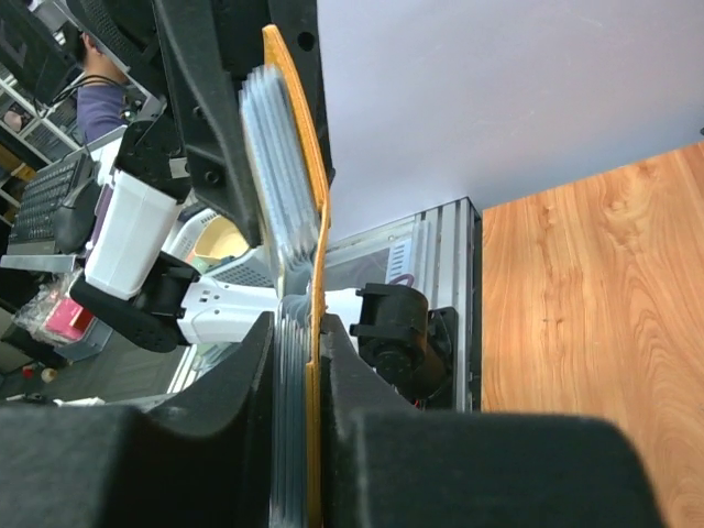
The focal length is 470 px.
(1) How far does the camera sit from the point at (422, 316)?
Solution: It's roughly 48.0 cm from the lens.
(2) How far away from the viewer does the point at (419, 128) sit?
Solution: Somewhere near 66.7 cm.
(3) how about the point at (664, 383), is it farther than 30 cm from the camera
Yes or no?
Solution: Yes.
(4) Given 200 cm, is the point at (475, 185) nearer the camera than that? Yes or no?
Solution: Yes.
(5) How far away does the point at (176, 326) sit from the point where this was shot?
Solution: I'd estimate 48.9 cm.
